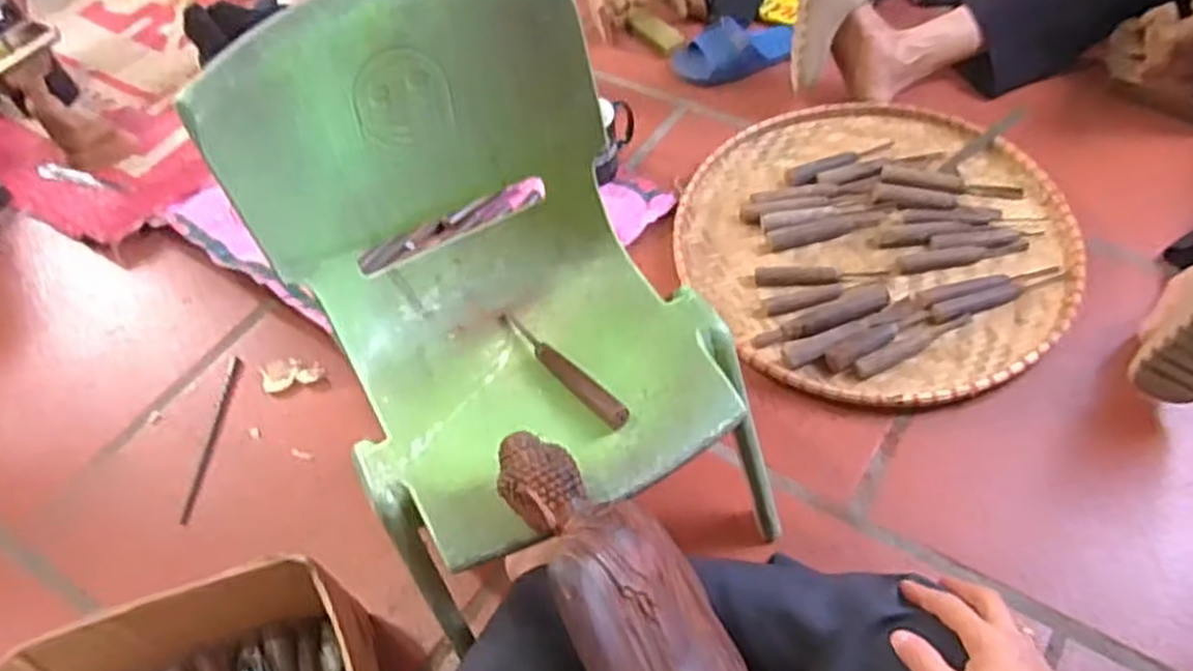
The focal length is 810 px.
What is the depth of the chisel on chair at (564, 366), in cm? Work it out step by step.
Edge pixels: (501, 318), (626, 424)
Real size ≈ 13.8 cm
Apparent size = √((626 - 501)² + (424 - 318)²) = 164 px
Distance from the camera = focal length · real size / apparent size = 810 · 13.8 / 164 = 68.2 cm
